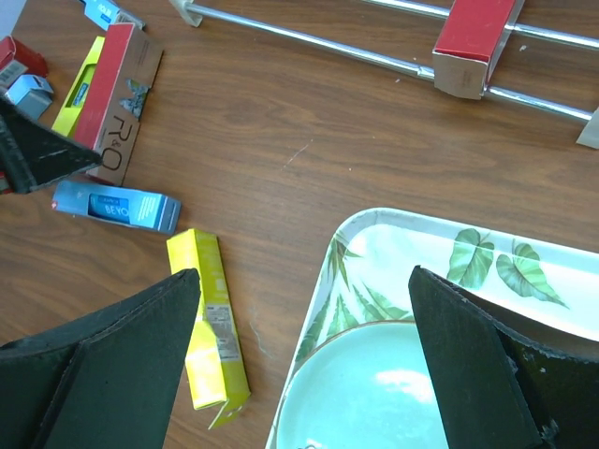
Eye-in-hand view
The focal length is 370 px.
Horizontal centring check: should the blue box located at (124, 206) move left or right, with the camera held still?
Answer: Right
which direction should the gripper slide sideways so it gets closer to the yellow box located at (212, 360)?
Answer: Left
gripper needs to avoid the red toothpaste box located at (129, 56) — move left or right?
Answer: Right
Which way, up or down in the image, would the yellow box located at (212, 360) have to slide to end up at the red toothpaste box located at (129, 56)?
Answer: Up
